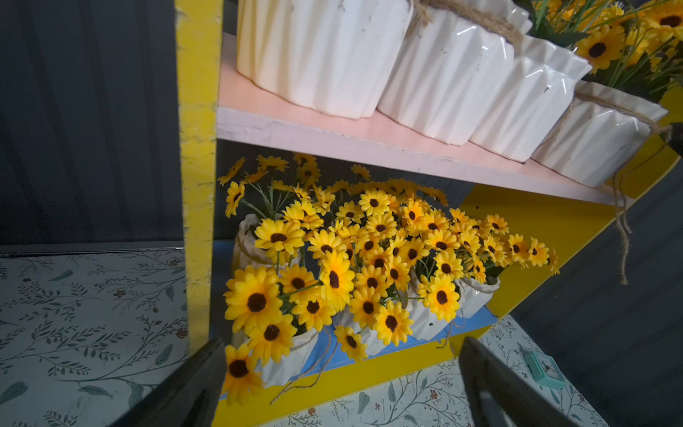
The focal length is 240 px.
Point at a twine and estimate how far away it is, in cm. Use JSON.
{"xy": [485, 20], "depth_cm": 13.9}
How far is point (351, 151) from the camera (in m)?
0.12
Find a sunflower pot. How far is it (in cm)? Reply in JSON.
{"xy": [316, 51], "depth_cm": 10.9}
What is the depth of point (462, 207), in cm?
53.0
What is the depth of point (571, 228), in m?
0.37
